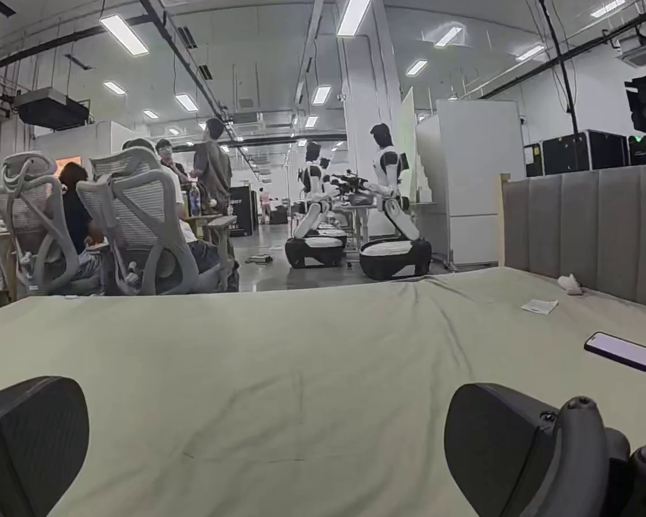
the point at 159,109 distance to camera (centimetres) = 665.0
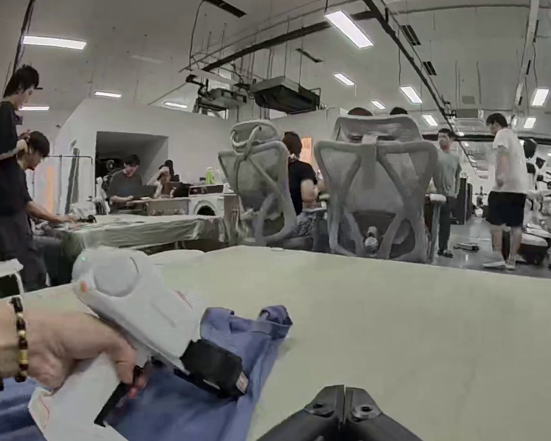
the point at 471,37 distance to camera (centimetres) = 478.4
